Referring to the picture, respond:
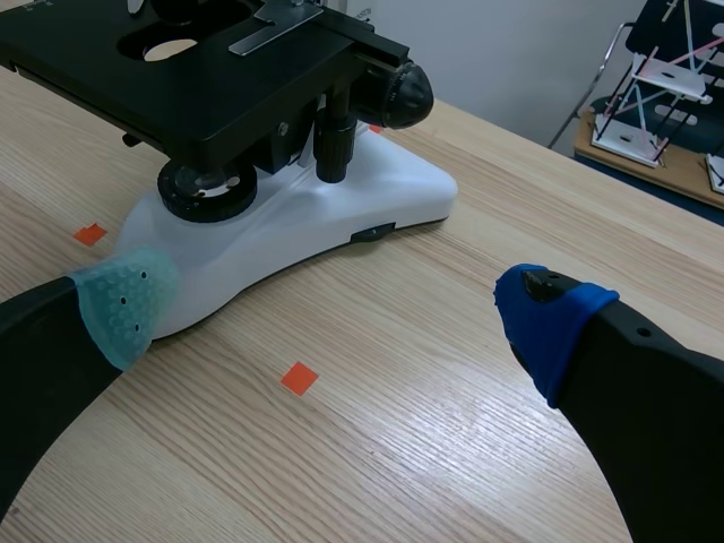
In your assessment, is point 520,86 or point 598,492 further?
point 520,86

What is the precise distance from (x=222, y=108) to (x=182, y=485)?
21.7cm

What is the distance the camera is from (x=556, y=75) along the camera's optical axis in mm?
1301

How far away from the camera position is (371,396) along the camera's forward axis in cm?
31.0

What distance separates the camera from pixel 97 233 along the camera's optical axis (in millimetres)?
361

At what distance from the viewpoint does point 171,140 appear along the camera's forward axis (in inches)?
6.91

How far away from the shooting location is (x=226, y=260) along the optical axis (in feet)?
0.963

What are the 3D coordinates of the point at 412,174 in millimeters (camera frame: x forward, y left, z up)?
(377, -37, 80)

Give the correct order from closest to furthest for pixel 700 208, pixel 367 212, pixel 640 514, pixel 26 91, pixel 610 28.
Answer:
pixel 640 514, pixel 367 212, pixel 26 91, pixel 700 208, pixel 610 28

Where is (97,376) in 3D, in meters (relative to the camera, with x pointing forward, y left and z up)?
(0.096, 0.060, -0.024)

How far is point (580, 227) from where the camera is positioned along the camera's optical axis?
1.469 ft

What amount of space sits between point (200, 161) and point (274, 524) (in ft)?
0.682

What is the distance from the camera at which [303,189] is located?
1.081 ft

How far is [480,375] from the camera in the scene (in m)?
0.332

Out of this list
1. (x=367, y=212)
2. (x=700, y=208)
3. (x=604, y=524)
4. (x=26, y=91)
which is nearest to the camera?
(x=604, y=524)

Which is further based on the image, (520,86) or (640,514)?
(520,86)

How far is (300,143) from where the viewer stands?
29.2cm

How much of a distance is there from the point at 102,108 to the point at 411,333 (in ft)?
0.811

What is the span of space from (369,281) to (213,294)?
4.99 inches

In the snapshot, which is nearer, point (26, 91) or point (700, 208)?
point (26, 91)

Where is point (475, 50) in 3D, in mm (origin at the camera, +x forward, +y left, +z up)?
(1238, -300, 617)

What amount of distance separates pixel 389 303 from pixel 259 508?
17.2 cm

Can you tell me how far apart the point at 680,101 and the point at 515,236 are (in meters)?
0.954
